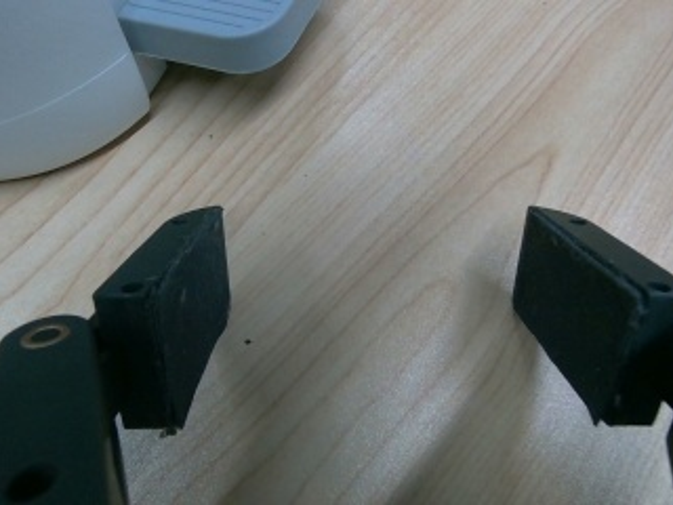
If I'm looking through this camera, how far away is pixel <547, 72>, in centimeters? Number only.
13.7
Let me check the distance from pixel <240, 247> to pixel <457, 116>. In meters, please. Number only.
0.071
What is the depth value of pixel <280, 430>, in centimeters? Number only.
9.4
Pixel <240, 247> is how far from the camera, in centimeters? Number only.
11.2
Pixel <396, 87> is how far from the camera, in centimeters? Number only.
13.4
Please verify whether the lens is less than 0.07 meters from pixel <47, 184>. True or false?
false
